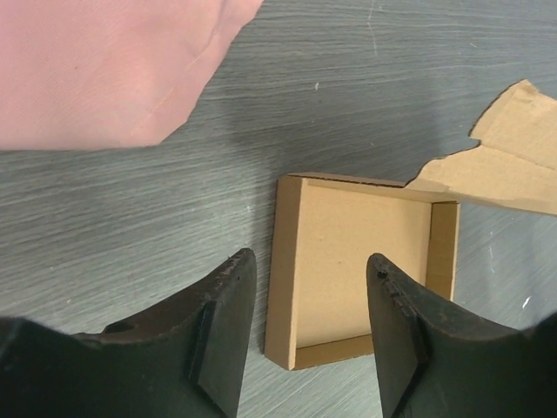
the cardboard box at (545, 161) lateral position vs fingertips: Right by 128 millimeters
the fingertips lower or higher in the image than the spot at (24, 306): Higher
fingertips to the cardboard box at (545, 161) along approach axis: 69 millimeters
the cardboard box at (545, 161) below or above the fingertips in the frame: Above
